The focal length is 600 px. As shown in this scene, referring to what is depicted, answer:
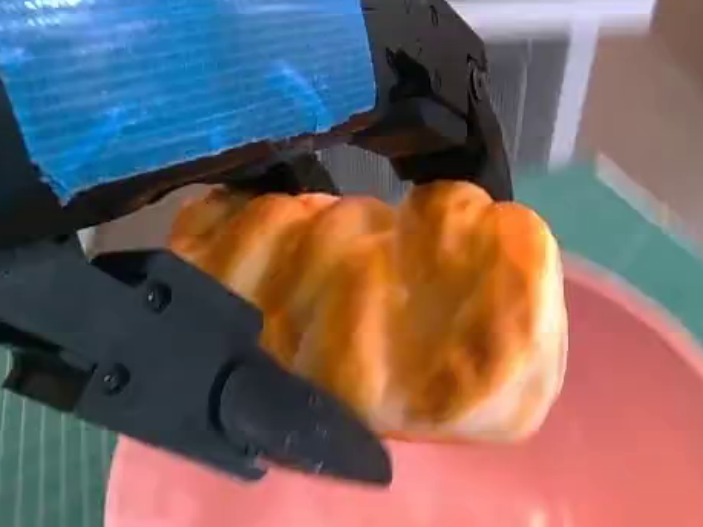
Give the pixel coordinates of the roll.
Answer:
(408,307)

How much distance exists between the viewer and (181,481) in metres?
0.178

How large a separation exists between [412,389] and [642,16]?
87.4 centimetres

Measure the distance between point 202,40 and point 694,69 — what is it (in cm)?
208.8

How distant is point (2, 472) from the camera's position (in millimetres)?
294

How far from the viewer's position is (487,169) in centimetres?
13.2

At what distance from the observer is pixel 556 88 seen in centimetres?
104.2

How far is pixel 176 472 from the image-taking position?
0.584 ft

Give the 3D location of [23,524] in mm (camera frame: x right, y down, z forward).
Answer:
(-147, 117, 272)

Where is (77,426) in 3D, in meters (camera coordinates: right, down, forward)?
(-0.139, 0.083, 0.310)

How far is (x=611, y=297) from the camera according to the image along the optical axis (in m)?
0.200

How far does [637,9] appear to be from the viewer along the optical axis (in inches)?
31.73

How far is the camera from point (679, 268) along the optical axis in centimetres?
36.1

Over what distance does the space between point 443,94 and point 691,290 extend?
12.02 inches
